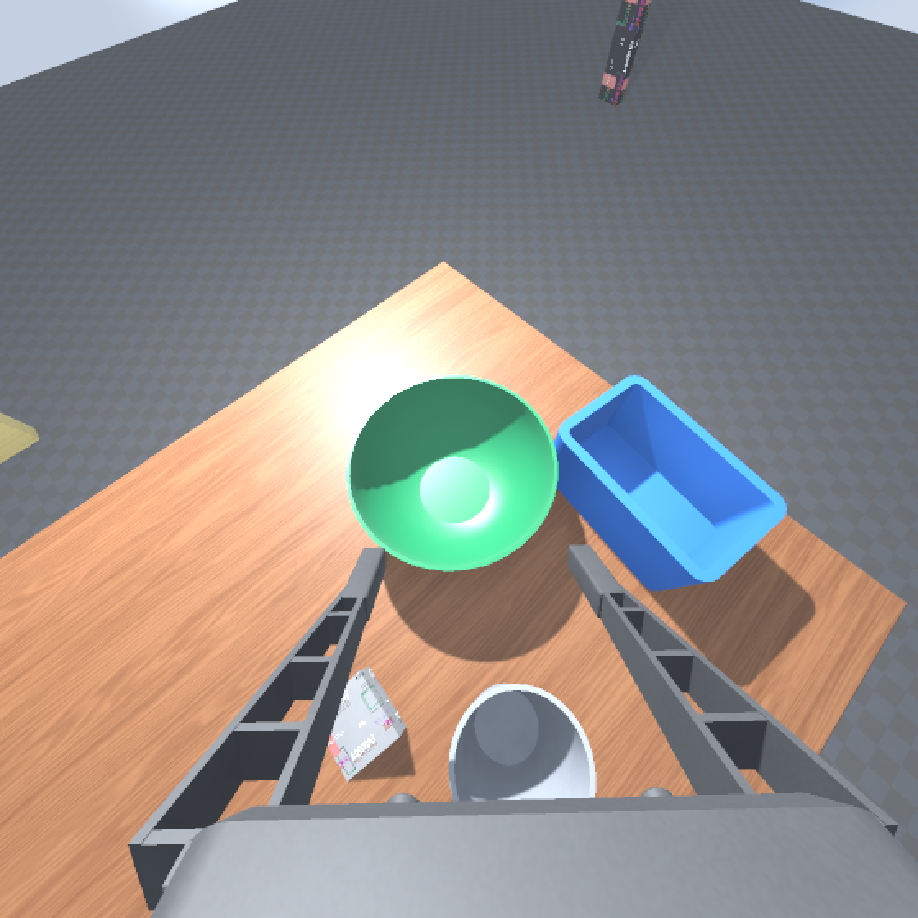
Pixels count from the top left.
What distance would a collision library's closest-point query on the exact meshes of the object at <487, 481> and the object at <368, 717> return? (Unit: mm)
84
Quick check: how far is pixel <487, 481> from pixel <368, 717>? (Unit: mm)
204
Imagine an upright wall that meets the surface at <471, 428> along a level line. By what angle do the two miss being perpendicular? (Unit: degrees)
46
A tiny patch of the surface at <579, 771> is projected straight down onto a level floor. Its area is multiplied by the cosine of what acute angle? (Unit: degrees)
83
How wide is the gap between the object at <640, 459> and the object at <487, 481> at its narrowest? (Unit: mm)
4
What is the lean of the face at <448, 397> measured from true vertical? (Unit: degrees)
20
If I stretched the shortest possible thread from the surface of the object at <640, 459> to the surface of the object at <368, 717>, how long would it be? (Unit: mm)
214
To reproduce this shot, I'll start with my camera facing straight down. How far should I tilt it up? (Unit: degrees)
24
